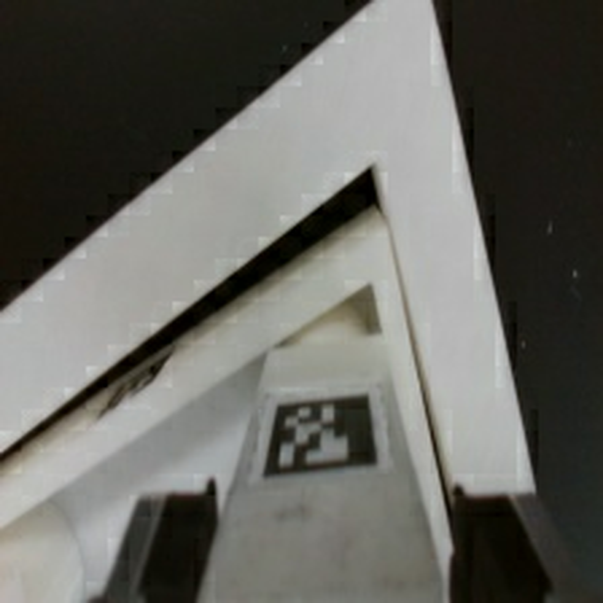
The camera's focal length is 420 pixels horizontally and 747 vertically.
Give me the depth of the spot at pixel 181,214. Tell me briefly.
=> Depth: 0.110 meters.
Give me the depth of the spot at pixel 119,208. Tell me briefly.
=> Depth: 0.139 meters.
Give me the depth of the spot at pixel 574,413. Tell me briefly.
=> Depth: 0.139 meters.
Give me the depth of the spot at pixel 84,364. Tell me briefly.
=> Depth: 0.117 meters.
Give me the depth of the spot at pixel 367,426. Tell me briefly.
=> Depth: 0.073 meters.
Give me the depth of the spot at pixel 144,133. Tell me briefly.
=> Depth: 0.136 meters.
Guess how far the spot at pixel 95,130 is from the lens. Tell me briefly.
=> 0.137 meters from the camera.
